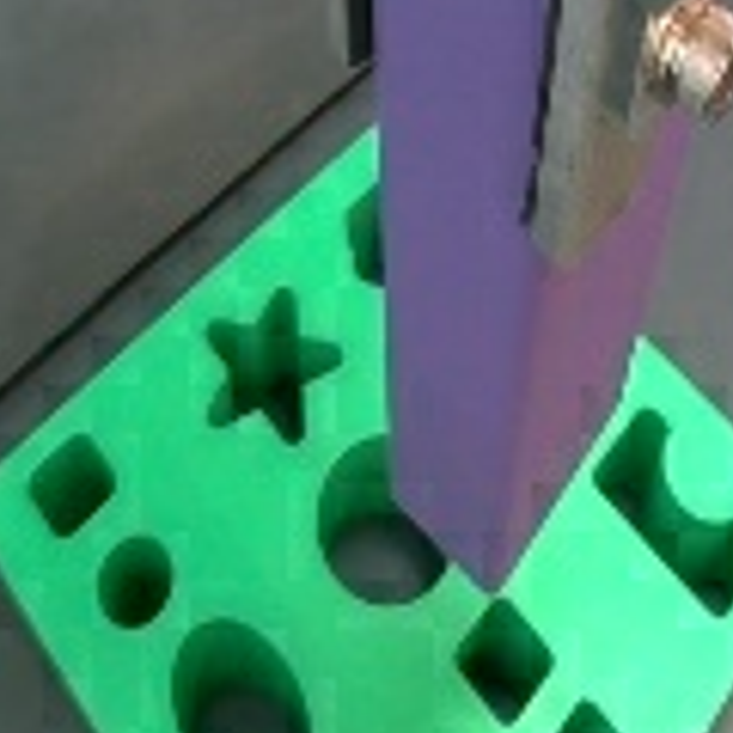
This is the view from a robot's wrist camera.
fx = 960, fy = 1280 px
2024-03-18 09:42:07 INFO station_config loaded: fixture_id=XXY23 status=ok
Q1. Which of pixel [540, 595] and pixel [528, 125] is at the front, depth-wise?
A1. pixel [528, 125]

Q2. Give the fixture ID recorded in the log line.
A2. The fixture ID is XXY23.

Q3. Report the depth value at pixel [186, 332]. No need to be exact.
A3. 389 millimetres

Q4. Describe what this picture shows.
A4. A long purple block is held over a bright green board that has holes of various shapes cut into it, including a star.

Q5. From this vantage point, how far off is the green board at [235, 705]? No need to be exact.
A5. 374 millimetres

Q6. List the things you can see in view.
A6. A green board with shaped holes, a purple block, a greyish piece against the block with a shiny coppery part near it, and grey surfaces around them.

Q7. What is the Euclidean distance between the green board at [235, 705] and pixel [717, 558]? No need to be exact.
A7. 194 millimetres

